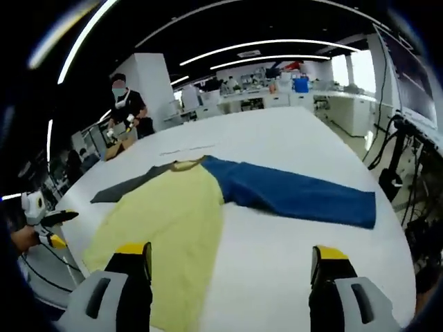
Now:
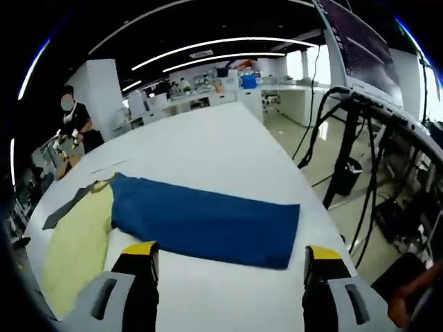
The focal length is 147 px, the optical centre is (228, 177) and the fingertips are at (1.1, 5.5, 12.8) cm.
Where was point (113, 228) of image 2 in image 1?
[227, 202]
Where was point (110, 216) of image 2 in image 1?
[220, 191]
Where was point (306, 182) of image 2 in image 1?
[374, 180]
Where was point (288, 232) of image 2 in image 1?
[369, 212]
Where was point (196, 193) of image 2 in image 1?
[304, 178]
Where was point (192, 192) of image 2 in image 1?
[301, 177]
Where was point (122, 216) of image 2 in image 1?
[237, 192]
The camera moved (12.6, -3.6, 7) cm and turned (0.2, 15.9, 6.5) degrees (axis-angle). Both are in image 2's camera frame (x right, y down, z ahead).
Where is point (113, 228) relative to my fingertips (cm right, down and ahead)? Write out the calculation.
Match in image 1: (227, 202)
Lens distortion: too large to triangulate
Depth by eye ≈ 18.6 cm
Right of the camera ≈ -19.9 cm
Down from the camera ≈ 8.8 cm
Offset = (right, down, depth) − fingertips = (-19.9, 8.8, 18.6) − (1.1, 5.5, 12.8) = (-21.0, 3.3, 5.8) cm
Between the fingers? no
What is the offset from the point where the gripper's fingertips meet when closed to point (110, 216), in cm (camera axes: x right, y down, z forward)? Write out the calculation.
Match in image 1: (220, 191)
Lens distortion: too large to triangulate
Depth by eye ≈ 19.9 cm
Right of the camera ≈ -21.8 cm
Down from the camera ≈ 7.1 cm
Offset = (right, down, depth) − fingertips = (-21.8, 7.1, 19.9) − (1.1, 5.5, 12.8) = (-22.9, 1.6, 7.1) cm
Between the fingers? no
